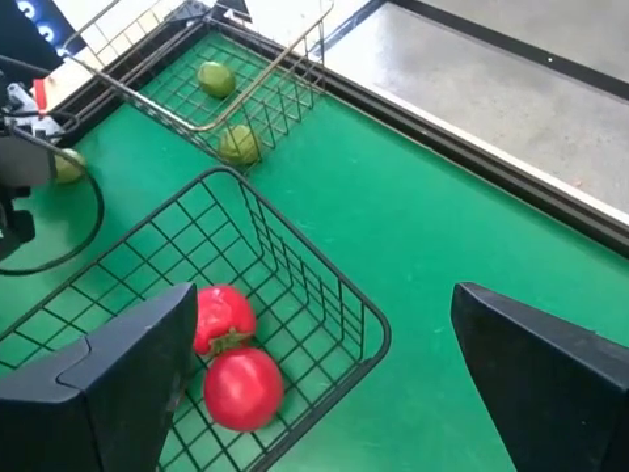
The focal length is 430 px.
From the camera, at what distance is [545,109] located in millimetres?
1500

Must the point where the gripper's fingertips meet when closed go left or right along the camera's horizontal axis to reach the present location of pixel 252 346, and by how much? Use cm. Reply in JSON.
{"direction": "left", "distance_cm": 6.9}

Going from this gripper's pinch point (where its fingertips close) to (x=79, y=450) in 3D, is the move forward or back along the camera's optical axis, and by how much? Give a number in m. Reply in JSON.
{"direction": "back", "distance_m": 0.057}

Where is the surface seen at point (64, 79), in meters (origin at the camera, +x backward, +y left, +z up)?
(-0.685, 0.414, 0.259)

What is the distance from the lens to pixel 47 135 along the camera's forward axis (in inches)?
24.03

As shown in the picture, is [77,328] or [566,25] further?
[566,25]

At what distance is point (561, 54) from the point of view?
160.0 centimetres

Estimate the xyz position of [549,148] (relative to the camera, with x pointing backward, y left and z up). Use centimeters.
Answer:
(-142.3, -77.5, 28.7)

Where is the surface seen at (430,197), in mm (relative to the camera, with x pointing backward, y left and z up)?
(-469, -126, 42)

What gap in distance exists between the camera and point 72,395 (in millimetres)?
54

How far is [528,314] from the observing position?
8.8 cm

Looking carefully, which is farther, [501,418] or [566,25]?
[566,25]

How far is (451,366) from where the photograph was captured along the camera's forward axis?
38.4cm

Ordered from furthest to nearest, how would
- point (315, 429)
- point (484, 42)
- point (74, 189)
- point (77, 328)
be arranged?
point (484, 42) > point (74, 189) > point (77, 328) > point (315, 429)

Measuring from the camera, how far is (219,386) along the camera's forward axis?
354mm

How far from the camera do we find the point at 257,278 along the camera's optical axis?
45.9cm

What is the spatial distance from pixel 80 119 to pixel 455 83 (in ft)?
4.591

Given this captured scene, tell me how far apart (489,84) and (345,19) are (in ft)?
2.467

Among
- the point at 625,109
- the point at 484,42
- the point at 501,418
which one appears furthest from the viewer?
the point at 484,42

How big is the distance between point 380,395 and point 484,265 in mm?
161

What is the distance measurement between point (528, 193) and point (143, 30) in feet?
2.132

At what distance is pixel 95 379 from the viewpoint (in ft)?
0.189

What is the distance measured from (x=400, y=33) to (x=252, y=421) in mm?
1831

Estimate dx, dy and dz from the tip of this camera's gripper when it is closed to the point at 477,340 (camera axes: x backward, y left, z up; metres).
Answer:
(0.012, -0.031, -0.005)

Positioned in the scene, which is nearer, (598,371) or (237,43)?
(598,371)

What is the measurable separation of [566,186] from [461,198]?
10.0 centimetres

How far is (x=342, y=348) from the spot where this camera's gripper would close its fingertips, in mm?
311
